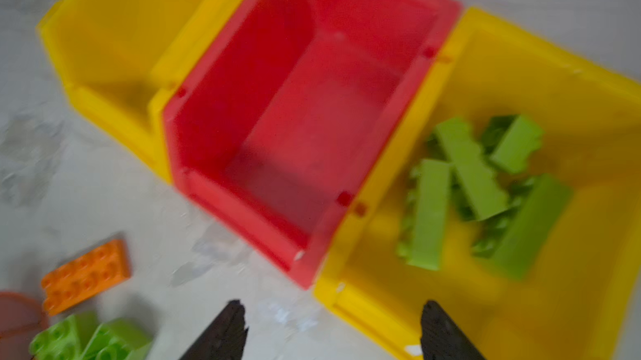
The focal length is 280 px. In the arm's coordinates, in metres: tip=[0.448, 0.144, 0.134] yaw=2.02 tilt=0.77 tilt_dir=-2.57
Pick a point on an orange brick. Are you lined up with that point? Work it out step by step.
Orange brick: at (83, 278)
Going straight down, the gripper lands at: (343, 297)
Offset right in the picture ≈ -0.209 m
Offset up in the picture ≈ 0.007 m
Picture right, in the arm's axes = (cos(yaw), sin(yaw)) = (cos(2.02), sin(2.02)) = (-0.434, 0.901)
Picture up, in the arm's axes = (-sin(yaw), cos(yaw)) = (-0.901, -0.434)
Move = offset right × picture right + offset up × picture up = -0.209 × (-0.434, 0.901) + 0.007 × (-0.901, -0.434) = (0.084, -0.191) m
Goal = tip + move = (0.448, 0.144) + (0.084, -0.191) = (0.532, -0.047) m
Distance to move = √(0.084² + (-0.191)²) = 0.209 m
Lined up (within 0.02 m)? 0.209 ≥ 0.02, so no
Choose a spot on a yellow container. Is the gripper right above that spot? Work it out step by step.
Yellow container: at (543, 324)
Going straight down, the gripper lands at: (343, 297)
Offset right in the picture ≈ 0.101 m
Offset up in the picture ≈ -0.011 m
Picture right, in the arm's axes = (cos(yaw), sin(yaw)) = (cos(2.02), sin(2.02)) = (-0.434, 0.901)
Picture up, in the arm's axes = (-sin(yaw), cos(yaw)) = (-0.901, -0.434)
Move = offset right × picture right + offset up × picture up = 0.101 × (-0.434, 0.901) + (-0.011) × (-0.901, -0.434) = (-0.034, 0.096) m
Goal = tip + move = (0.448, 0.144) + (-0.034, 0.096) = (0.414, 0.240) m
Distance to move = √((-0.034)² + 0.096²) = 0.102 m
Lined up (within 0.02 m)? 0.102 ≥ 0.02, so no
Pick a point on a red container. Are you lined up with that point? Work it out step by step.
Red container: at (283, 113)
Going straight down, the gripper lands at: (343, 297)
Offset right in the picture ≈ -0.051 m
Offset up in the picture ≈ 0.128 m
Picture right, in the arm's axes = (cos(yaw), sin(yaw)) = (cos(2.02), sin(2.02)) = (-0.434, 0.901)
Picture up, in the arm's axes = (-sin(yaw), cos(yaw)) = (-0.901, -0.434)
Move = offset right × picture right + offset up × picture up = -0.051 × (-0.434, 0.901) + 0.128 × (-0.901, -0.434) = (-0.093, -0.102) m
Goal = tip + move = (0.448, 0.144) + (-0.093, -0.102) = (0.355, 0.042) m
Distance to move = √((-0.093)² + (-0.102)²) = 0.138 m
Lined up (within 0.02 m)? 0.138 ≥ 0.02, so no
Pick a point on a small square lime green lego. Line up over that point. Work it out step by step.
Small square lime green lego: at (58, 345)
Going straight down, the gripper lands at: (343, 297)
Offset right in the picture ≈ -0.211 m
Offset up in the picture ≈ -0.035 m
Picture right, in the arm's axes = (cos(yaw), sin(yaw)) = (cos(2.02), sin(2.02)) = (-0.434, 0.901)
Picture up, in the arm's axes = (-sin(yaw), cos(yaw)) = (-0.901, -0.434)
Move = offset right × picture right + offset up × picture up = -0.211 × (-0.434, 0.901) + (-0.035) × (-0.901, -0.434) = (0.123, -0.175) m
Goal = tip + move = (0.448, 0.144) + (0.123, -0.175) = (0.571, -0.031) m
Distance to move = √(0.123² + (-0.175)²) = 0.214 m
Already lined up (within 0.02 m)? 0.214 ≥ 0.02, so no
